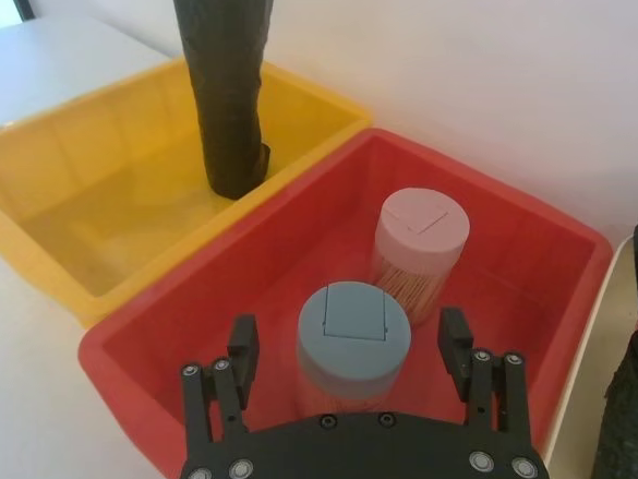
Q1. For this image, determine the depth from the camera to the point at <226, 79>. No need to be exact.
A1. ~266 mm

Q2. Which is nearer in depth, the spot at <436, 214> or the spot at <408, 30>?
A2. the spot at <436, 214>

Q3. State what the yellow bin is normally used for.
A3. It is used for holding or sorting items.

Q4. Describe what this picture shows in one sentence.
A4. A black gripper is positioned around a blue-lidded container in a red bin that also holds a pink-lidded container of thin sticks, with a yellow bin beside it.

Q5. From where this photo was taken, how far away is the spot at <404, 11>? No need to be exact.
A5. ~300 mm

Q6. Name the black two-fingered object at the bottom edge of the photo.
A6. A robotic gripper

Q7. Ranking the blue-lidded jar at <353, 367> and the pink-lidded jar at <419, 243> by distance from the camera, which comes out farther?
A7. the pink-lidded jar

